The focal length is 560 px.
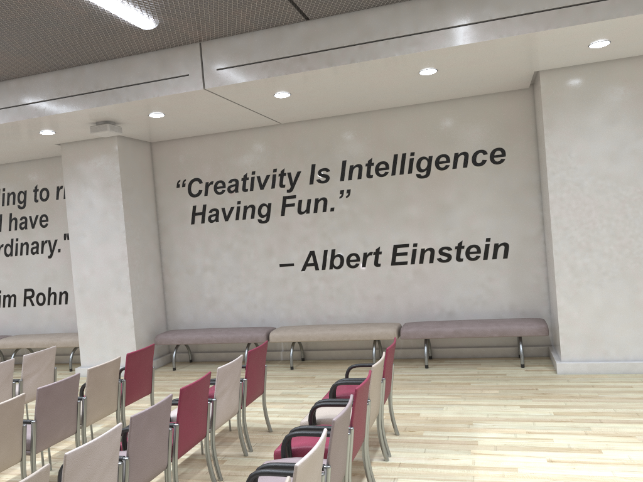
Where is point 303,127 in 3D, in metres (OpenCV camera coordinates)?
(-0.26, -1.67, 8.15)

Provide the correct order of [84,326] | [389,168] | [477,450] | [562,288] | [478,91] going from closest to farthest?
[477,450]
[562,288]
[478,91]
[389,168]
[84,326]

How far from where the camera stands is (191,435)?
4.00 meters

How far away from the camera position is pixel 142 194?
8554 mm

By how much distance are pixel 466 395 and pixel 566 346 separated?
4.77 ft

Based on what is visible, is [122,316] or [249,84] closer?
[249,84]

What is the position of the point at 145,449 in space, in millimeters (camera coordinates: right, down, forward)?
(-1088, 1287, 3452)

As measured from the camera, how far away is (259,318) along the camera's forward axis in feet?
27.8

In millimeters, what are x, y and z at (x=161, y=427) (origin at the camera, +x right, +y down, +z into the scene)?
(-1036, 1203, 3595)

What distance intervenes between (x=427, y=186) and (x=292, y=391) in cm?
329

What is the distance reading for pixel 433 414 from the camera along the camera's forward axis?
5.46 m

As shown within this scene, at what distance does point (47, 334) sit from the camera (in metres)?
9.25

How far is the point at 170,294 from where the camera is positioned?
8.90 meters

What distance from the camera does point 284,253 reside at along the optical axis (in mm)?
8308

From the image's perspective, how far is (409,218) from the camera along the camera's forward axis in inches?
305

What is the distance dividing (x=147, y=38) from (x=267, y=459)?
4.26 meters

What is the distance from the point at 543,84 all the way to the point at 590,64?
0.53 meters

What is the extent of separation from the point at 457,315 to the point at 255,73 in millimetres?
4194

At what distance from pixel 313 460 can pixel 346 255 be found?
5.56 meters

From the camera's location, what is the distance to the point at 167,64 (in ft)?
19.9

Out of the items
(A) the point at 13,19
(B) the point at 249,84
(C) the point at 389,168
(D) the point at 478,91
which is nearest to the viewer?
(A) the point at 13,19

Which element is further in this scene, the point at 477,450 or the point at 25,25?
the point at 25,25

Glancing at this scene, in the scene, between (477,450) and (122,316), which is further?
(122,316)
